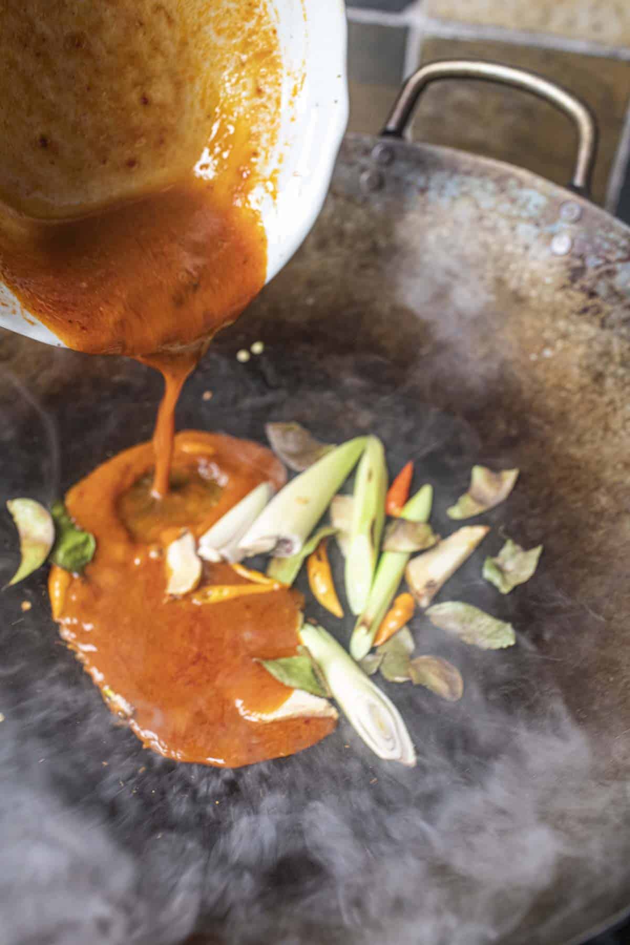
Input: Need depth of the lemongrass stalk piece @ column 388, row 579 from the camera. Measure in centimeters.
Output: 48.0
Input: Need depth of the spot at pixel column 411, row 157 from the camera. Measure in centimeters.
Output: 53.8
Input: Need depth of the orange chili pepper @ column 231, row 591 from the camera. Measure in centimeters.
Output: 47.4
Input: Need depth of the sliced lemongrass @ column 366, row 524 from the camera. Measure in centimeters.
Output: 49.6
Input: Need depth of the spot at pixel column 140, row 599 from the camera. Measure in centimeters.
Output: 46.7
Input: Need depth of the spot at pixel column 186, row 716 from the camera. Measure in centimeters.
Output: 43.7
